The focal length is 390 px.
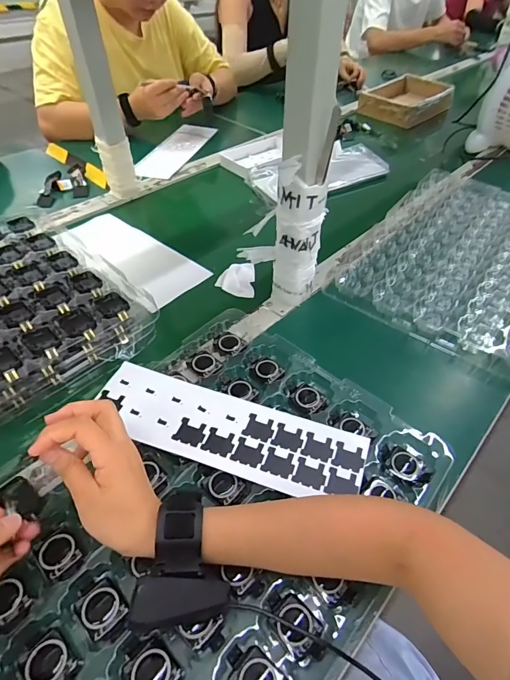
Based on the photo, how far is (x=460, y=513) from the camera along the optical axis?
1.106 meters

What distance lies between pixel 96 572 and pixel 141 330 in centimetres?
28.8

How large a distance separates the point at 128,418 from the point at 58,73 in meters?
0.930

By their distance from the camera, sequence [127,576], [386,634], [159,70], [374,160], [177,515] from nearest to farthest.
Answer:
[177,515] < [127,576] < [386,634] < [374,160] < [159,70]

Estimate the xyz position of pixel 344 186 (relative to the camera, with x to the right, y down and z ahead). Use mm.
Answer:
(192, -325, 834)

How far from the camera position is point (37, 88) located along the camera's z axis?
96.6 cm

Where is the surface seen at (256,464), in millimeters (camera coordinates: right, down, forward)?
(3, 127, 396)

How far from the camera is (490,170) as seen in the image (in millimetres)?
963

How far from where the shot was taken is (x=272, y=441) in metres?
0.412

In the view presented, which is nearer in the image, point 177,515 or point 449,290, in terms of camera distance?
point 177,515

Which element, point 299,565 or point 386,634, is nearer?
point 299,565

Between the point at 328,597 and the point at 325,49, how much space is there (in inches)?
18.96

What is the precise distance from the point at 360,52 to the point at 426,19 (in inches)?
15.55

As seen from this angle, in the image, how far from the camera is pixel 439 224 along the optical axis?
0.711 meters

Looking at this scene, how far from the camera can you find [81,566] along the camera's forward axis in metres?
0.338

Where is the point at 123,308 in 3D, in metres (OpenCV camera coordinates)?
(-0.165, -0.039, 0.513)

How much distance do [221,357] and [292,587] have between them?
268 millimetres

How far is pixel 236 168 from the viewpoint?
0.866 metres

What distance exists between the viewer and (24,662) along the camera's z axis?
301 mm

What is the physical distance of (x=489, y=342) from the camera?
52.4 cm

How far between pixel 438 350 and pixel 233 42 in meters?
1.234

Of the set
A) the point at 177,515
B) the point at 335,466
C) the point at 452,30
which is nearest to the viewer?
the point at 177,515

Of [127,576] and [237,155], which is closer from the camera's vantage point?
[127,576]
